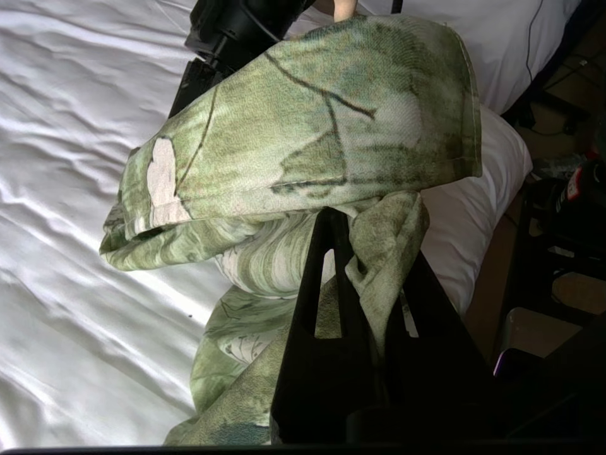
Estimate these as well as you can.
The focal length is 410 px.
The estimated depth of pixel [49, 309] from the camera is 388 millimeters.
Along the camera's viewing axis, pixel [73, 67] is 540 millimeters out.
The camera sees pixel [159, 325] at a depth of 394 millimeters.
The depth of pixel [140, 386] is 359 millimeters.
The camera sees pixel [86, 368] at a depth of 363 millimeters.
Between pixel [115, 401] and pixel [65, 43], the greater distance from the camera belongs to pixel [65, 43].
